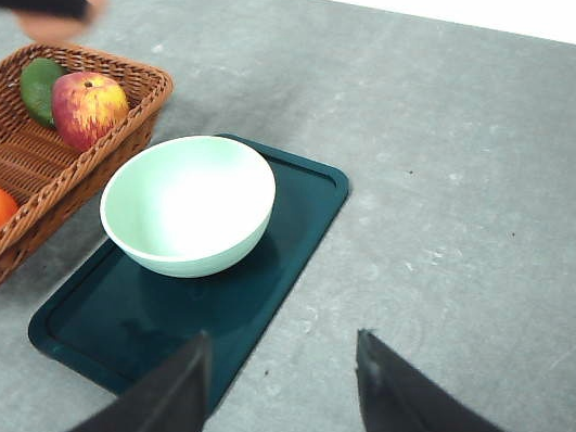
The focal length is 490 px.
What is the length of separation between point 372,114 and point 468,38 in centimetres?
19.8

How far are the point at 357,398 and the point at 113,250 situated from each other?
234 millimetres

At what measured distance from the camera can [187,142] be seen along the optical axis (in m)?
0.42

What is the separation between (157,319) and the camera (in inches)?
14.58

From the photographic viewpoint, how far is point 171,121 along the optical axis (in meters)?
0.54

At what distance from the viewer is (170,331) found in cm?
36.3

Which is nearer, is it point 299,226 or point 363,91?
point 299,226

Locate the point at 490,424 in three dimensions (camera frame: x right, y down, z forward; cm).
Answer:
(3.3, 3.5, 8.1)

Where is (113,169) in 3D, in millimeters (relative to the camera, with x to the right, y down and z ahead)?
(-166, -44, 467)

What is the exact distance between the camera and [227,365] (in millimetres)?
341

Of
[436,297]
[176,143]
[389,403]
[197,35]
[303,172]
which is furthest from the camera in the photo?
[197,35]

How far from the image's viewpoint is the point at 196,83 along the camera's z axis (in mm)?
584

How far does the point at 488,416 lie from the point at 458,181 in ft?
0.71

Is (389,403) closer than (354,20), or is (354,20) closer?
(389,403)

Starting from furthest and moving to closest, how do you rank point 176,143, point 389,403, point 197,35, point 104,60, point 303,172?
1. point 197,35
2. point 104,60
3. point 303,172
4. point 176,143
5. point 389,403

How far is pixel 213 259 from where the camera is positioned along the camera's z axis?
34.2cm

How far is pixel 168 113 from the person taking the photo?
0.55 meters

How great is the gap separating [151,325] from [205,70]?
1.146ft

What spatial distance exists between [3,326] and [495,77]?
0.55 m

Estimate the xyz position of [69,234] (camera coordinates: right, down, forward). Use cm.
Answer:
(-19.3, 1.7, 43.4)

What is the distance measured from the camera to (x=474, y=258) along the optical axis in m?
0.40

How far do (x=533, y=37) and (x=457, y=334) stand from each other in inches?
17.33

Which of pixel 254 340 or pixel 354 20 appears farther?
pixel 354 20
